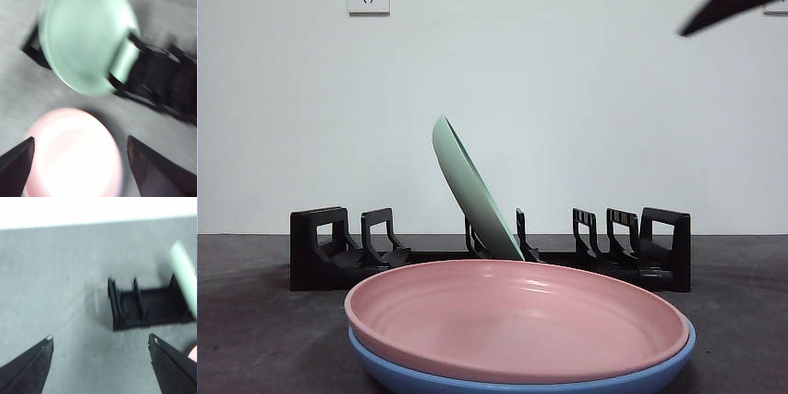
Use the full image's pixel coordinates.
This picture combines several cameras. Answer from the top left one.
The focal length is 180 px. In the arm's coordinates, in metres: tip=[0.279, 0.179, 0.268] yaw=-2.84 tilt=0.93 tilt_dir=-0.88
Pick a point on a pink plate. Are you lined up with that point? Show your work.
Pink plate: at (77, 154)
Spot straight below the gripper: (142, 172)
Offset right in the image ~ -0.119 m
Offset up in the image ~ 0.035 m
Image right, in the arm's axes = (cos(yaw), sin(yaw)) = (cos(-2.84), sin(-2.84)) = (-0.955, -0.297)
Image up, in the arm's axes = (-sin(yaw), cos(yaw)) = (0.297, -0.955)
Move = offset right * image right + offset up * image up = -0.119 * (-0.955, -0.297) + 0.035 * (0.297, -0.955) = (0.124, 0.002) m
Goal = tip + move = (0.279, 0.179) + (0.124, 0.002) = (0.403, 0.181) m
Distance to move = sqrt(0.124**2 + 0.002**2) = 0.124 m
Lined up (within 0.02 m)? 0.124 >= 0.02, so no
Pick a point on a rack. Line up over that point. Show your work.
Rack: at (167, 86)
Spot straight below the gripper: (142, 172)
Offset right in the image ~ 0.065 m
Offset up in the image ~ 0.133 m
Image right, in the arm's axes = (cos(yaw), sin(yaw)) = (cos(-2.84), sin(-2.84)) = (-0.955, -0.297)
Image up, in the arm's axes = (-sin(yaw), cos(yaw)) = (0.297, -0.955)
Move = offset right * image right + offset up * image up = 0.065 * (-0.955, -0.297) + 0.133 * (0.297, -0.955) = (-0.023, -0.146) m
Goal = tip + move = (0.279, 0.179) + (-0.023, -0.146) = (0.256, 0.033) m
Distance to move = sqrt((-0.023)**2 + (-0.146)**2) = 0.148 m
Lined up before the move (within 0.02 m)? 0.148 >= 0.02, so no
